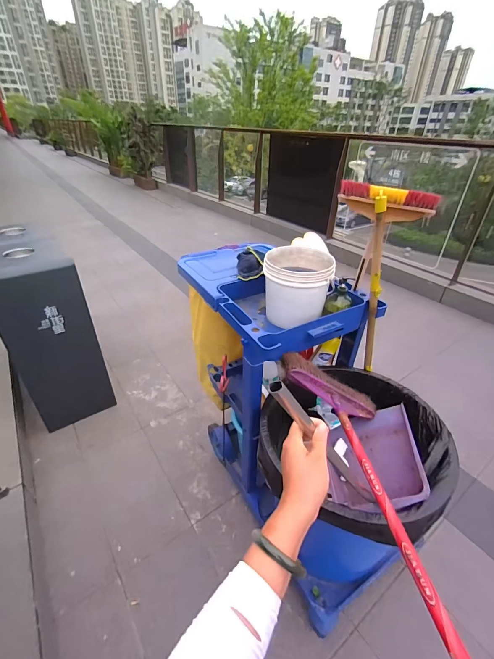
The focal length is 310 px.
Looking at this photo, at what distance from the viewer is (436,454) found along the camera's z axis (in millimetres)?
818

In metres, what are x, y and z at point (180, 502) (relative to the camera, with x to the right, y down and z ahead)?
(-0.298, 0.781, 1.381)

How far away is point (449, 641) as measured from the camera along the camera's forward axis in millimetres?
405

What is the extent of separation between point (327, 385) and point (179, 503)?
0.97 metres

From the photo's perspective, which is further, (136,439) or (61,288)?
(136,439)

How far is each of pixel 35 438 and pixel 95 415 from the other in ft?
0.94

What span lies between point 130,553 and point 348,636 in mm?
834

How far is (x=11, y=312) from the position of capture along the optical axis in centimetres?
128.0

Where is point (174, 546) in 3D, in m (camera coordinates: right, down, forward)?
(-0.292, 0.871, 1.228)

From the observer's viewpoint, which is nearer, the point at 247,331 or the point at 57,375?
the point at 247,331

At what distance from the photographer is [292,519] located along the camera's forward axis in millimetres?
335

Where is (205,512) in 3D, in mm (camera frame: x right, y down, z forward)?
(-181, 802, 1341)

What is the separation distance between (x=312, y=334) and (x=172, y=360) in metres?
1.48

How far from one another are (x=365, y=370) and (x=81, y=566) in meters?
1.31

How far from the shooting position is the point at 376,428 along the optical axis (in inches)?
36.39

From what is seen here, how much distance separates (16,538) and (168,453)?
2.139 ft

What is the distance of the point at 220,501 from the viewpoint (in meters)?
1.38

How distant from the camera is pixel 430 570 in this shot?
1.30 meters

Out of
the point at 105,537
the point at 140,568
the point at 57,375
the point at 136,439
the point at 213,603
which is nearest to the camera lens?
the point at 213,603

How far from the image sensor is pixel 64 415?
1602 millimetres

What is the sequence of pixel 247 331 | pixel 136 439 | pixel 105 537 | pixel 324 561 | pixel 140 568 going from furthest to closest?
pixel 136 439
pixel 105 537
pixel 140 568
pixel 324 561
pixel 247 331

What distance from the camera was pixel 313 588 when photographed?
1027 millimetres
